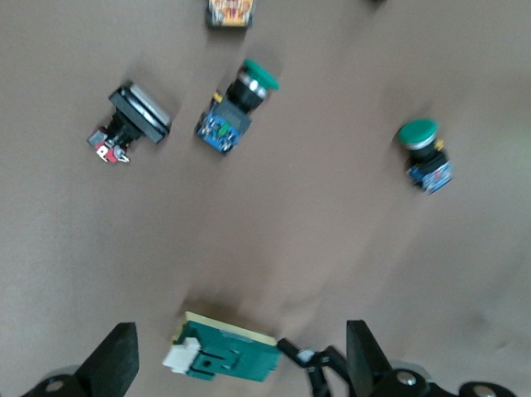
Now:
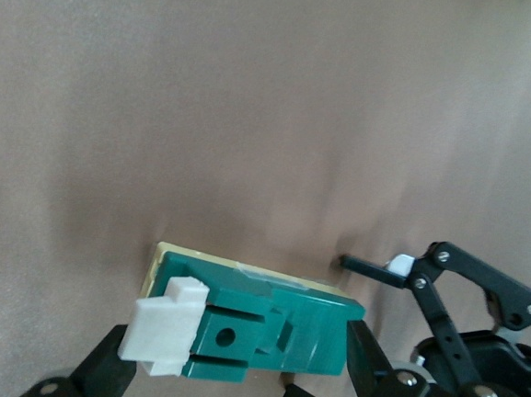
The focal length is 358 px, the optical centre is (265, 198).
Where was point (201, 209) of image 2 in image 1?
[206, 298]
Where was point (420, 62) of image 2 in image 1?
[339, 232]
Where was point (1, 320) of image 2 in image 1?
hidden
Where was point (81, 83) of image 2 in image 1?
[161, 248]
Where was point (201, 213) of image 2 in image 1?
[206, 300]
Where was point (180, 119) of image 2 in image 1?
[202, 261]
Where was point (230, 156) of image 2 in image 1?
[224, 276]
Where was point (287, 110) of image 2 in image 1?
[256, 257]
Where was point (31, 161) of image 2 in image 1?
[136, 277]
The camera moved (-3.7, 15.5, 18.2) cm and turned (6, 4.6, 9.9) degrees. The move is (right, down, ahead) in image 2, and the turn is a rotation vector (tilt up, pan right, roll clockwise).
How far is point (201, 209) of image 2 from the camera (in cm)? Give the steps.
In image 1: (206, 298)
Lens distortion: small
Corrected for the turn = (206, 298) rotated by (-6, -4.6, -9.9) degrees = (196, 353)
Disparity in y = 353 - 209 = 144 px
Pixels from centre = 353 - 198 = 155 px
Depth = (focal length * move down - pixels from centre * move ahead) / disparity = (358 * 15.5 - 155 * 18.2) / 144 = (5549 - 2821) / 144 = 2728 / 144 = 18.9 cm
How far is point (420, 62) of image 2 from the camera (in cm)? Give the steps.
In image 1: (339, 232)
Lens distortion: small
Corrected for the turn = (339, 232) rotated by (-6, -4.6, -9.9) degrees = (318, 259)
Disparity in y = 259 - 62 = 197 px
Pixels from centre = 259 - 198 = 61 px
Depth = (focal length * move down - pixels from centre * move ahead) / disparity = (358 * 15.5 - 61 * 18.2) / 197 = (5549 - 1110.2) / 197 = 4438.8 / 197 = 22.5 cm
